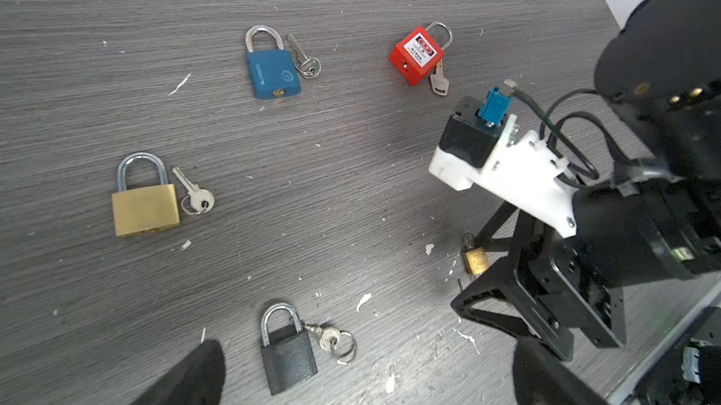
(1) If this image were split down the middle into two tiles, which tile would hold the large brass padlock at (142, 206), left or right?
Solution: Left
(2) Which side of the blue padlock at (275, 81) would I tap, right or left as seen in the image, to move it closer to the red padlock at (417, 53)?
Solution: Left
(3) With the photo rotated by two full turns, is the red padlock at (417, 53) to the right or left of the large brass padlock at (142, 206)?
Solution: Right
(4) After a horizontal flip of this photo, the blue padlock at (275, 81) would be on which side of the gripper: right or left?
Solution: Right
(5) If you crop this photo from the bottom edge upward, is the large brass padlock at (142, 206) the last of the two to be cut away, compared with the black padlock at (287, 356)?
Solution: Yes
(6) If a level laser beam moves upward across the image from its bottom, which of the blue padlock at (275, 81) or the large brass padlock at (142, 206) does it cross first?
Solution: The large brass padlock
